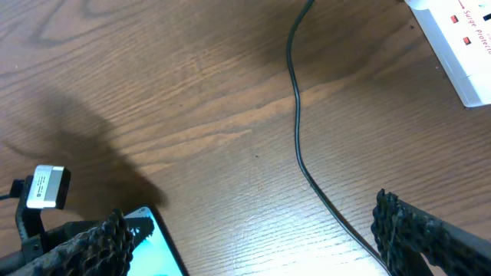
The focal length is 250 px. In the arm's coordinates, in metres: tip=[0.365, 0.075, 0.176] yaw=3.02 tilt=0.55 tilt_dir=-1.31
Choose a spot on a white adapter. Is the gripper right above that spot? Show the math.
White adapter: pixel (454, 20)
Spot straight below the gripper: (282, 182)
Gap right in the picture ≈ 0.157 m
Gap up in the picture ≈ 0.149 m
Picture right, in the arm's axes = (cos(yaw), sin(yaw)) = (cos(3.02), sin(3.02)) = (-0.993, 0.121)
Picture up, in the arm's axes = (-sin(yaw), cos(yaw)) = (-0.121, -0.993)
Move = gap right × picture right + gap up × picture up = 0.157 × (-0.993, 0.121) + 0.149 × (-0.121, -0.993) = (-0.174, -0.129) m
New position = tip + move = (0.365, 0.075) + (-0.174, -0.129) = (0.191, -0.054) m
Distance to move = √((-0.174)² + (-0.129)²) = 0.217 m
Lined up (within 0.02 m)? 0.217 ≥ 0.02, so no
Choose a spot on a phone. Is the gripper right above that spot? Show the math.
Phone: pixel (156, 261)
Spot straight below the gripper: (282, 182)
Gap right in the picture ≈ -0.153 m
Gap up in the picture ≈ -0.099 m
Picture right, in the arm's axes = (cos(yaw), sin(yaw)) = (cos(3.02), sin(3.02)) = (-0.993, 0.121)
Picture up, in the arm's axes = (-sin(yaw), cos(yaw)) = (-0.121, -0.993)
Move = gap right × picture right + gap up × picture up = -0.153 × (-0.993, 0.121) + (-0.099) × (-0.121, -0.993) = (0.164, 0.080) m
New position = tip + move = (0.365, 0.075) + (0.164, 0.080) = (0.529, 0.155) m
Distance to move = √(0.164² + 0.080²) = 0.182 m
Lined up (within 0.02 m)? 0.182 ≥ 0.02, so no
